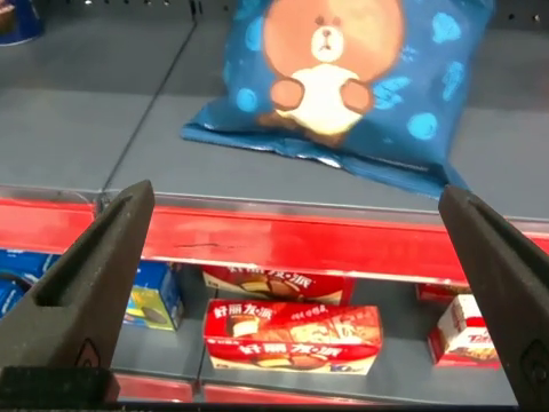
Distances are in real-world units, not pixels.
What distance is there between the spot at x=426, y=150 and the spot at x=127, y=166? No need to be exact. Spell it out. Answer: Twenty-one centimetres
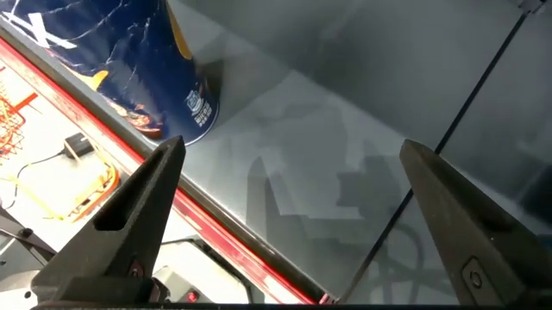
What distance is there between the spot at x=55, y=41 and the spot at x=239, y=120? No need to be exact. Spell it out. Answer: Fourteen centimetres
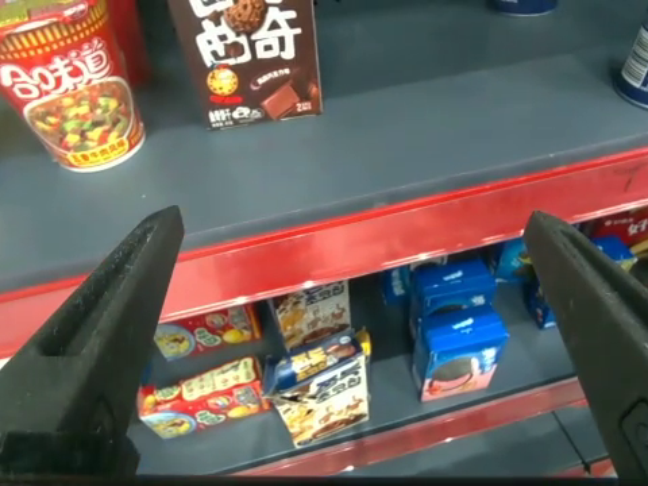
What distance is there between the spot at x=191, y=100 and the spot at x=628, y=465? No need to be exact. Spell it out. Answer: Thirty-seven centimetres
